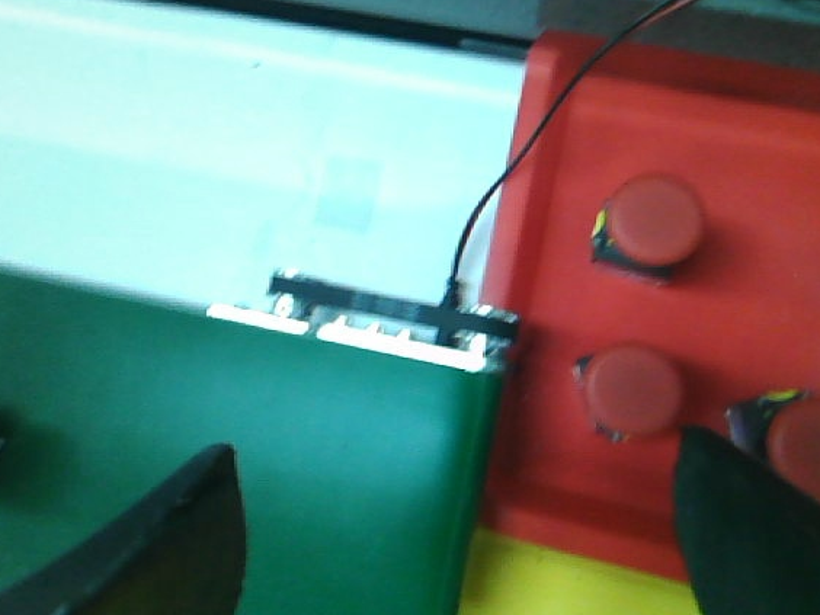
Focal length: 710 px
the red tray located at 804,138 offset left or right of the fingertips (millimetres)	167 to the right
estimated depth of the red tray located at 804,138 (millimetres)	351
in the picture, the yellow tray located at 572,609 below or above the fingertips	below
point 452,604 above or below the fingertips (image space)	below
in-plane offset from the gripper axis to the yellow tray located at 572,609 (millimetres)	52 to the right and 183 down
